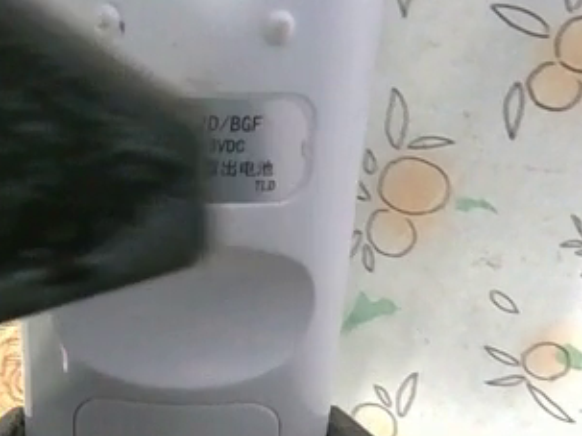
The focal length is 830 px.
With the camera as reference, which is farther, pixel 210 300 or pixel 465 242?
pixel 465 242

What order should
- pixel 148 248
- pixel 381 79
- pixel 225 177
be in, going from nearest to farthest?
pixel 148 248 → pixel 225 177 → pixel 381 79

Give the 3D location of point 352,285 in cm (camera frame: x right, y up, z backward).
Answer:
(1.2, -1.4, -17.0)

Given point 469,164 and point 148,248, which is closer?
point 148,248

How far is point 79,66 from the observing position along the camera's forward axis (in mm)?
61

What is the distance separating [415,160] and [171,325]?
2.98 inches

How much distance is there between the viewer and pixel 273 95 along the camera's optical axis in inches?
3.74

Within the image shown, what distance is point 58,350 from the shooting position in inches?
4.00

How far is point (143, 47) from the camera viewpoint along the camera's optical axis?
0.092 m

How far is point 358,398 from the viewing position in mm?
176

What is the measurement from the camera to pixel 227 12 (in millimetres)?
92

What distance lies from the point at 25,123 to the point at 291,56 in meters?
0.041

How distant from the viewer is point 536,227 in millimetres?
162

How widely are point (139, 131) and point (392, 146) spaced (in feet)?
0.337

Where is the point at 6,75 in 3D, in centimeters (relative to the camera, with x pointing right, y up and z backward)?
(-2.0, 1.0, -5.8)

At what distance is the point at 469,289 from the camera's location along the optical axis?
0.167m

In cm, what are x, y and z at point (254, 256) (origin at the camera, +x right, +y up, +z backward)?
(-0.5, -0.5, -10.0)

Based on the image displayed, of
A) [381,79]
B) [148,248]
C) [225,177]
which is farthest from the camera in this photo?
[381,79]

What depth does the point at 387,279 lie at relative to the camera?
169 millimetres

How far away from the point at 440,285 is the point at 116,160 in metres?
0.113

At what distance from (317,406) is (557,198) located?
7.1cm

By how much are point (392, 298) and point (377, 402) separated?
2.3cm
